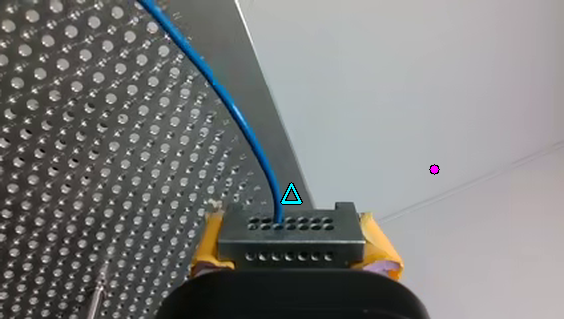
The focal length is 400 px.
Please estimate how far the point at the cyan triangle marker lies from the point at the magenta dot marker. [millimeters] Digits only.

958

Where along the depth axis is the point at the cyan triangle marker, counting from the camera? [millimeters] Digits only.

435

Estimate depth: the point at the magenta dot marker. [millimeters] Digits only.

1270

